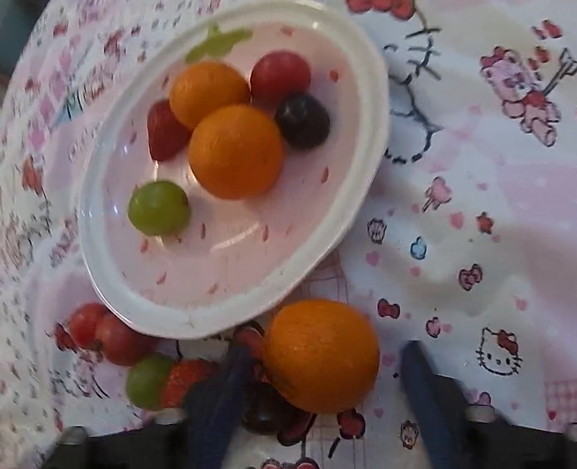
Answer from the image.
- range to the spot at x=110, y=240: 0.19 m
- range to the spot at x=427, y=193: 0.12 m
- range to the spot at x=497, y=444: 0.05 m
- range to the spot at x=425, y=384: 0.08 m
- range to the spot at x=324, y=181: 0.15 m
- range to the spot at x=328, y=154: 0.15 m
